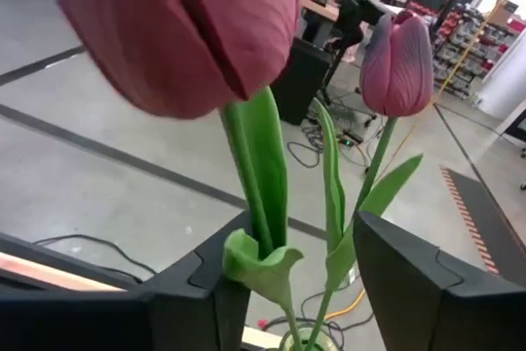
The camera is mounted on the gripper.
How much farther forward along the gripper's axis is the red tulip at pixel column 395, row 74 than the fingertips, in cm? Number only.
3.2

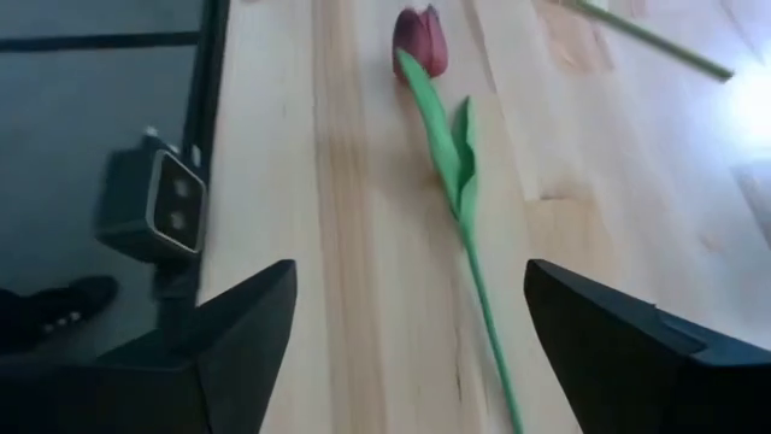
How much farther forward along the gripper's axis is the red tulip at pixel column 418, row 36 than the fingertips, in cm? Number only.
16.3

